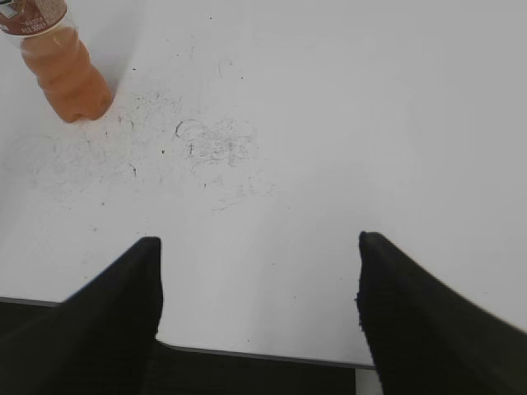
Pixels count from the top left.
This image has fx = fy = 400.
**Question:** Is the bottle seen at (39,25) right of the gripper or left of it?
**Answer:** left

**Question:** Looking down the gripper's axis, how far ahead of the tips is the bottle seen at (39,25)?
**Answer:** approximately 264 mm

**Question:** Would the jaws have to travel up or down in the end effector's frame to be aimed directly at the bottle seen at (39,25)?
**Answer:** up

